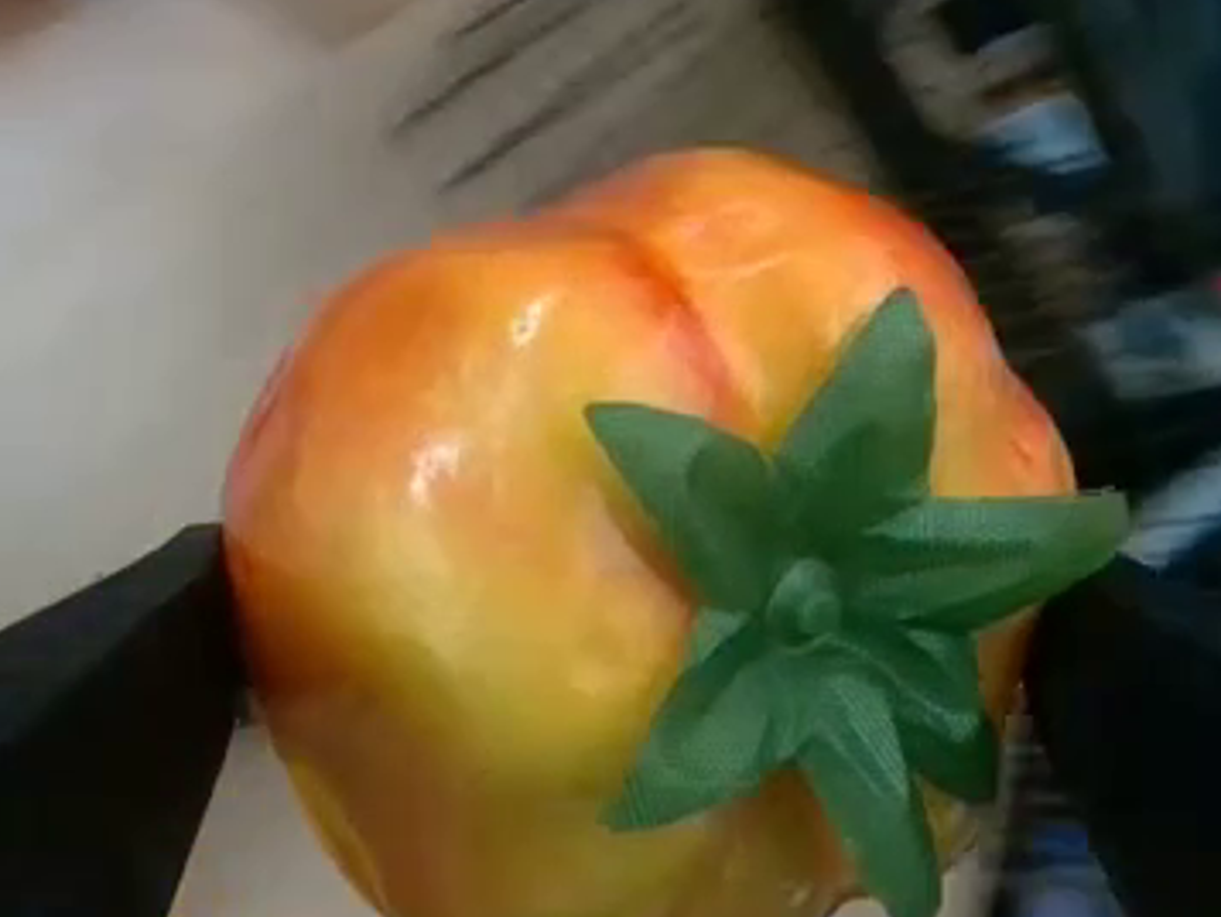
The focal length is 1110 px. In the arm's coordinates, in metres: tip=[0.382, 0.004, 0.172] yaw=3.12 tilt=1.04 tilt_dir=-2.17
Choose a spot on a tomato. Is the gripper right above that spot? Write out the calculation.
Tomato: at (641, 562)
Where the gripper would land: (598, 578)
Offset right in the image: about -0.017 m, after correcting for the viewing angle (in raw pixels, the point is right of the landing spot)
Offset up in the image: about -0.006 m
Image right, in the arm's axes = (cos(yaw), sin(yaw)) = (cos(3.12), sin(3.12)) = (-1.000, 0.022)
Image up, in the arm's axes = (-sin(yaw), cos(yaw)) = (-0.022, -1.000)
Move = offset right * image right + offset up * image up = -0.017 * (-1.000, 0.022) + (-0.006) * (-0.022, -1.000) = (0.017, 0.006) m
Target = tip + move = (0.382, 0.004) + (0.017, 0.006) = (0.399, 0.010) m
Distance to move = sqrt(0.017^2 + 0.006^2) = 0.018 m
Lined up (within 0.02 m)? 0.018 < 0.02, so yes
